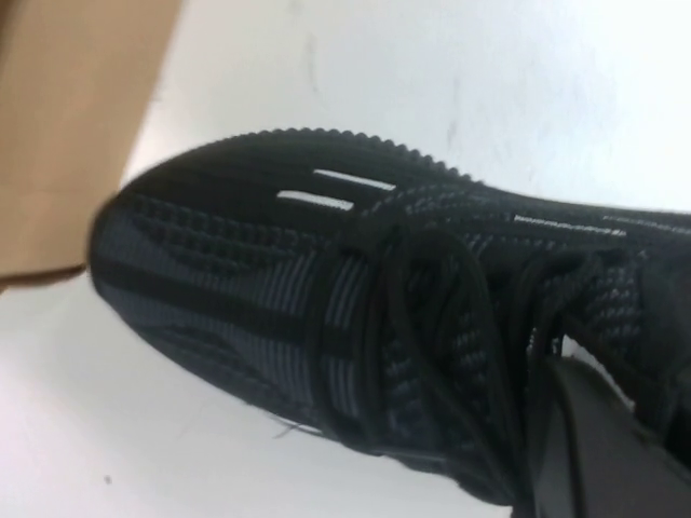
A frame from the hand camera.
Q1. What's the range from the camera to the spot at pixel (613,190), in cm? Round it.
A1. It's roughly 30cm from the lens.

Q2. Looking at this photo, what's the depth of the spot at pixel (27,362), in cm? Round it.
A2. Roughly 33cm from the viewpoint.

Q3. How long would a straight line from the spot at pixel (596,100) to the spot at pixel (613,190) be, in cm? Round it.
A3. Just about 4cm.

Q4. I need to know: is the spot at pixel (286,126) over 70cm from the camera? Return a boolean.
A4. false

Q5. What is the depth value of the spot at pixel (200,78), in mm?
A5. It's roughly 306mm from the lens.

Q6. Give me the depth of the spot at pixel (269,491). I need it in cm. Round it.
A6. Estimated at 33cm.

